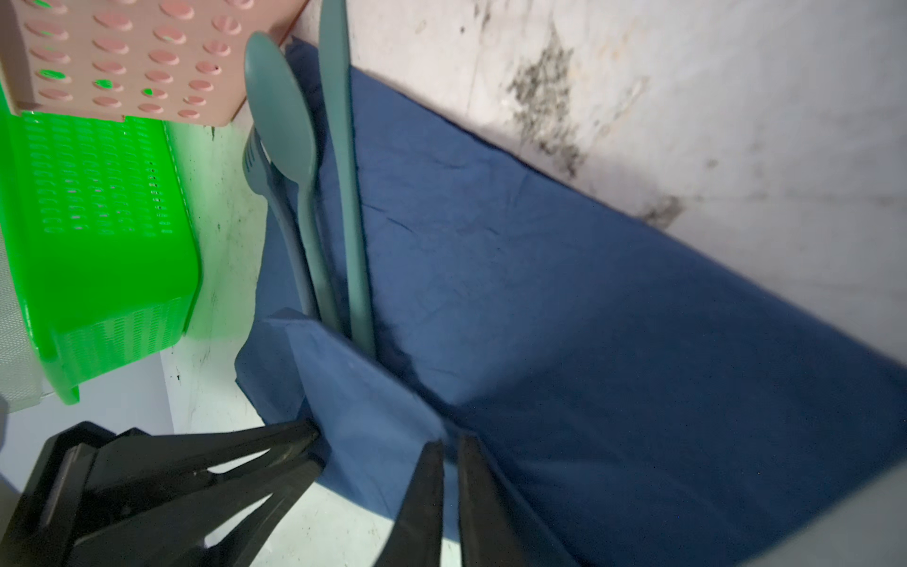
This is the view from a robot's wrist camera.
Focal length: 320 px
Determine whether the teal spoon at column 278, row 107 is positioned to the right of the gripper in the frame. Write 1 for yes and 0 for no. 0
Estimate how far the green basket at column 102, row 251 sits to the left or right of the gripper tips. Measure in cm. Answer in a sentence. I need to move sideways to line up with the green basket at column 102, row 251, and the move is 24.6 cm left.
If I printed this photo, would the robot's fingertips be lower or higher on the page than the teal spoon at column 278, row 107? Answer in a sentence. The robot's fingertips are lower in the photo.
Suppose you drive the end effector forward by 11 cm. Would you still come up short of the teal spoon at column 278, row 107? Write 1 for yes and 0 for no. 0
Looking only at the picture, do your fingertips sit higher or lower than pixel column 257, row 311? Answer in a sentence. In the picture, the fingertips appear lower than pixel column 257, row 311.
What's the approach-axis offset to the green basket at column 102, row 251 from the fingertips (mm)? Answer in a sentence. The green basket at column 102, row 251 lies ahead of the gripper tips, along the gripper axis, by 152 mm.
